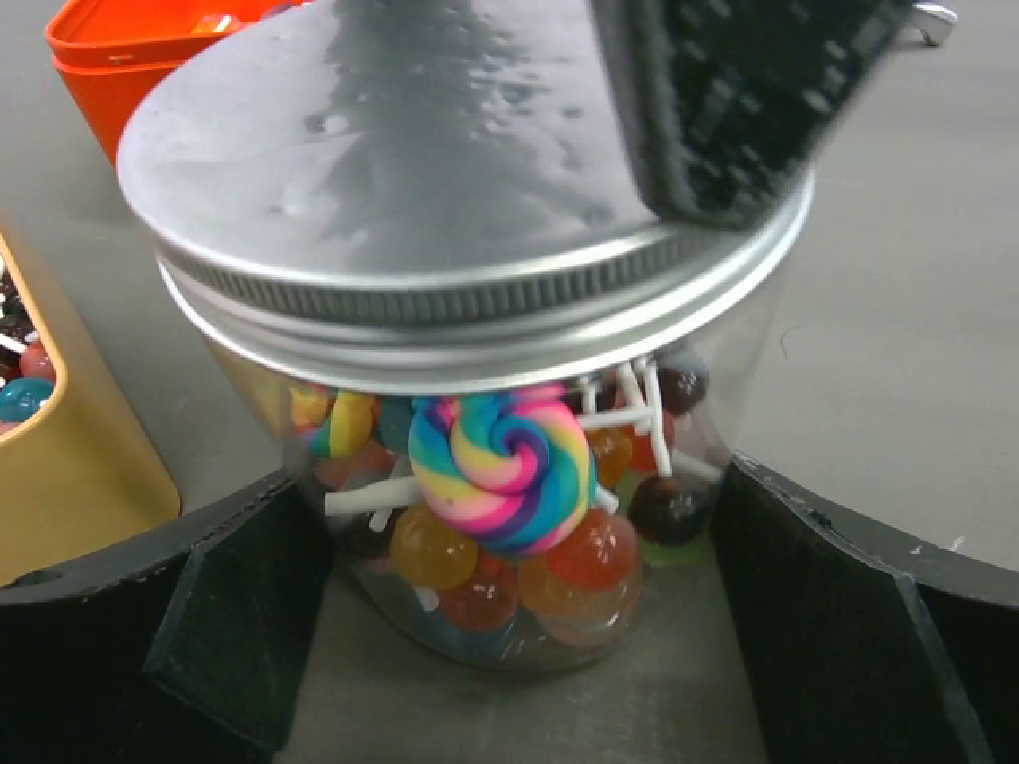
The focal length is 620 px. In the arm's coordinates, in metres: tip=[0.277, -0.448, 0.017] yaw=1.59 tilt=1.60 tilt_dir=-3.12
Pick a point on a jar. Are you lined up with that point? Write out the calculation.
Jar: at (494, 362)
Where the gripper would land if lowered straight down: (521, 463)
Gap right in the image ≈ 0.003 m
Gap up in the image ≈ -0.048 m (measured parallel to the ground, though from here the point appears above the landing spot)
Image right, in the arm's axes = (cos(yaw), sin(yaw)) = (cos(1.59), sin(1.59)) = (-0.019, 1.000)
Image up, in the arm's axes = (-sin(yaw), cos(yaw)) = (-1.000, -0.019)
Move = gap right × image right + gap up × image up = 0.003 × (-0.019, 1.000) + (-0.048) × (-1.000, -0.019) = (0.048, 0.004) m
Target = tip + move = (0.277, -0.448) + (0.048, 0.004) = (0.325, -0.444) m
Length of the move = √(0.048² + 0.004²) = 0.048 m
Lined up (within 0.02 m)? 0.048 ≥ 0.02, so no
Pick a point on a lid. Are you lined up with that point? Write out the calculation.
Lid: at (384, 191)
Where the gripper would land if lowered straight down: (521, 463)
Gap right in the image ≈ -0.007 m
Gap up in the image ≈ -0.036 m (measured parallel to the ground, though from here the point appears above the landing spot)
Image right, in the arm's axes = (cos(yaw), sin(yaw)) = (cos(1.59), sin(1.59)) = (-0.019, 1.000)
Image up, in the arm's axes = (-sin(yaw), cos(yaw)) = (-1.000, -0.019)
Move = gap right × image right + gap up × image up = -0.007 × (-0.019, 1.000) + (-0.036) × (-1.000, -0.019) = (0.036, -0.006) m
Target = tip + move = (0.277, -0.448) + (0.036, -0.006) = (0.313, -0.454) m
Length of the move = √(0.036² + (-0.006)²) = 0.036 m
Lined up (within 0.02 m)? 0.036 ≥ 0.02, so no
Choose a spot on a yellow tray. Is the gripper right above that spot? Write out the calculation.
Yellow tray: at (86, 484)
Where the gripper would land if lowered straight down: (521, 463)
Gap right in the image ≈ -0.083 m
Gap up in the image ≈ -0.021 m
Image right, in the arm's axes = (cos(yaw), sin(yaw)) = (cos(1.59), sin(1.59)) = (-0.019, 1.000)
Image up, in the arm's axes = (-sin(yaw), cos(yaw)) = (-1.000, -0.019)
Move = gap right × image right + gap up × image up = -0.083 × (-0.019, 1.000) + (-0.021) × (-1.000, -0.019) = (0.023, -0.083) m
Target = tip + move = (0.277, -0.448) + (0.023, -0.083) = (0.300, -0.531) m
Length of the move = √(0.023² + (-0.083)²) = 0.086 m
Lined up (within 0.02 m)? 0.086 ≥ 0.02, so no
